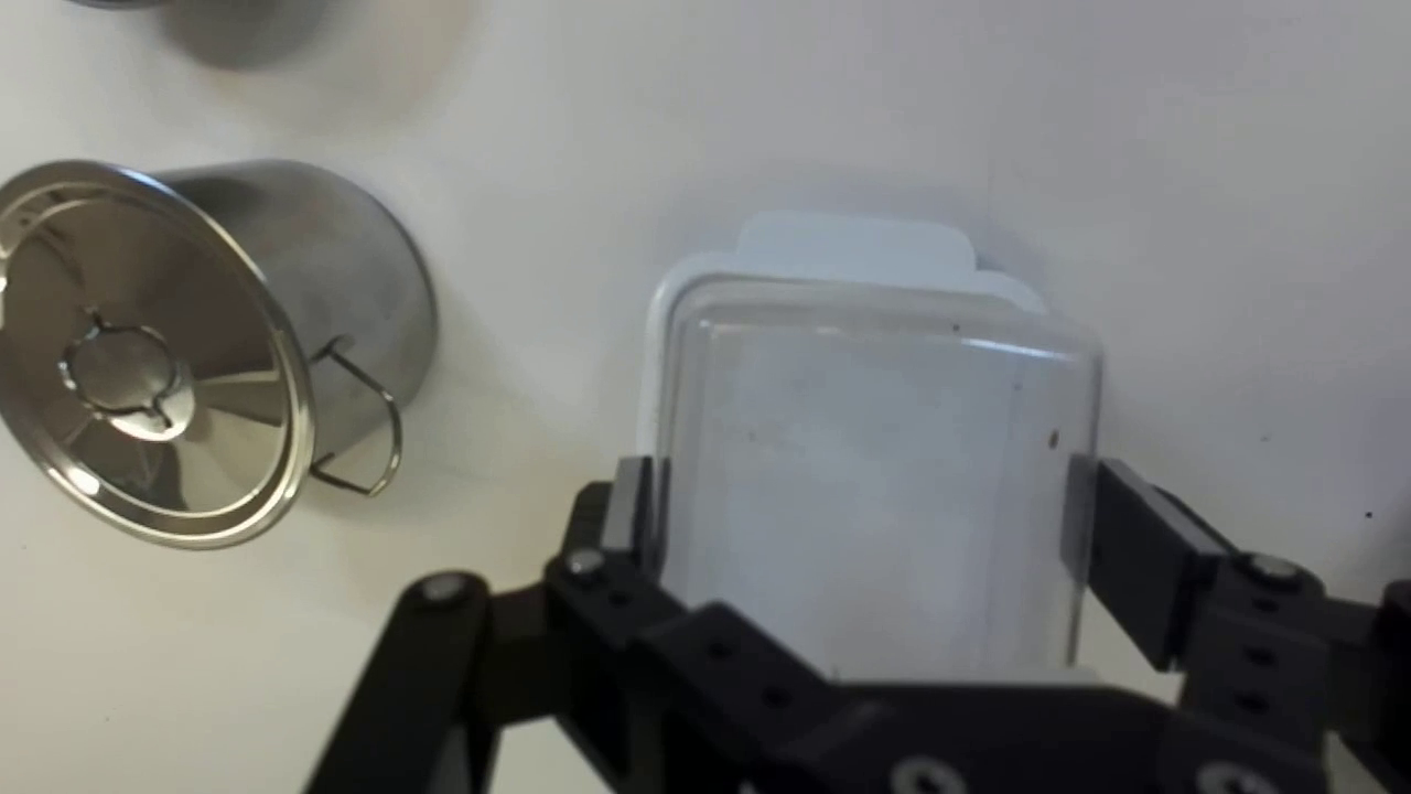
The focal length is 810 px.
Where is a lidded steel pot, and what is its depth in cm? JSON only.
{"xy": [197, 341], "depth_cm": 19.8}
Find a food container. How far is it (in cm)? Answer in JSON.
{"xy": [872, 381], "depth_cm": 17.2}
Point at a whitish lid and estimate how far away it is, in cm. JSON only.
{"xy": [853, 245], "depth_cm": 21.7}
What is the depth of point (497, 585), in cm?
29.9
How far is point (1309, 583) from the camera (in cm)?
11.6
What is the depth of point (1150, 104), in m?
0.199
